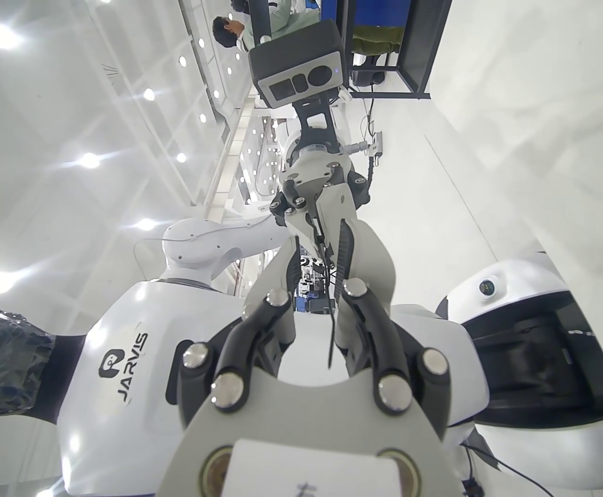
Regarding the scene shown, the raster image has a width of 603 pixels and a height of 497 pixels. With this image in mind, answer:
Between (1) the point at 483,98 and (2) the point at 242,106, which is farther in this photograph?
(2) the point at 242,106

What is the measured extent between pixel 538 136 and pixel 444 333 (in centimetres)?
31.9

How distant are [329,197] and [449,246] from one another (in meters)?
1.455

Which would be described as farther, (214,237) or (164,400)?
(214,237)

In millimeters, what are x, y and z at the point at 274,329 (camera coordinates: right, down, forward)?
(-12, 34, 79)

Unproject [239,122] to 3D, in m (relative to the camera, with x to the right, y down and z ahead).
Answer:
(-2.028, -3.309, 6.452)

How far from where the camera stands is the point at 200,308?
1.051 feet

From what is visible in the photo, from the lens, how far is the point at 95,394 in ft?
0.730

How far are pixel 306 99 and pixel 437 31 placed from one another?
1.000 meters

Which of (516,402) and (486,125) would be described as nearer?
(486,125)

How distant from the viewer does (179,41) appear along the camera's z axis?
4.169m

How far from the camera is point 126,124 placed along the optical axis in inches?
133.61

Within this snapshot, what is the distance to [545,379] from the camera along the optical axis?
539mm

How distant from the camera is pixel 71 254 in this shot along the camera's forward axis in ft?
9.223

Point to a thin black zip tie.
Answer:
[331, 349]

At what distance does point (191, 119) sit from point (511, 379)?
6202 mm

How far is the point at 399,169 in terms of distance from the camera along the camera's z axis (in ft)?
6.626

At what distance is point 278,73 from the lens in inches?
5.96
